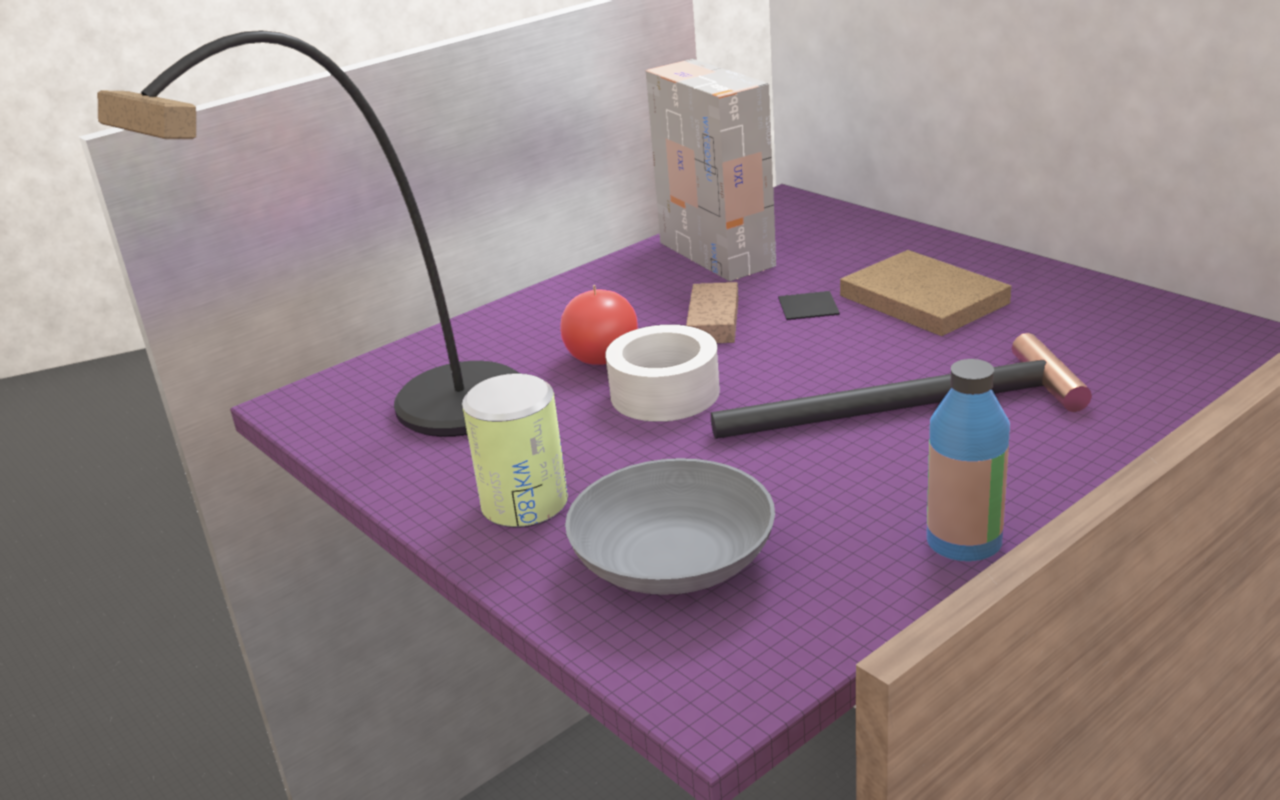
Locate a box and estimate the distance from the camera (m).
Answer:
(713, 166), 1.384 m

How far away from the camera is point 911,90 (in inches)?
58.02

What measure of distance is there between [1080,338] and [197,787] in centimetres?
154.9

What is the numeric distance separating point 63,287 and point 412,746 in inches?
83.48

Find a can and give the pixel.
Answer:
(516, 450)

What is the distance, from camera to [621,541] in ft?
3.283

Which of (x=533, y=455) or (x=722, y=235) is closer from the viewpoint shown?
(x=533, y=455)

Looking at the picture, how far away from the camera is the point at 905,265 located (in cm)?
137.9

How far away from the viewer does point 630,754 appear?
1.995m

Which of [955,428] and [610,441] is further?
[610,441]

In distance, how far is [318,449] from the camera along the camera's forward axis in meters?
1.182

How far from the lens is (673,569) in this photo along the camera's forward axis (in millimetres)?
964

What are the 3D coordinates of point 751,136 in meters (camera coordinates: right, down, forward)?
(0.122, -0.289, 1.371)

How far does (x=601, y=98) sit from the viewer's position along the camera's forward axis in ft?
5.514

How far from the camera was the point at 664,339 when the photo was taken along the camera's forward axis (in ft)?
4.039

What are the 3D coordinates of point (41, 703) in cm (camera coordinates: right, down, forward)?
(-106.9, 54.2, 222.9)

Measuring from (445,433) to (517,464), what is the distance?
0.190 metres

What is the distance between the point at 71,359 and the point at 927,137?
9.073 ft

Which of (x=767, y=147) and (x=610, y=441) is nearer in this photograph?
(x=610, y=441)
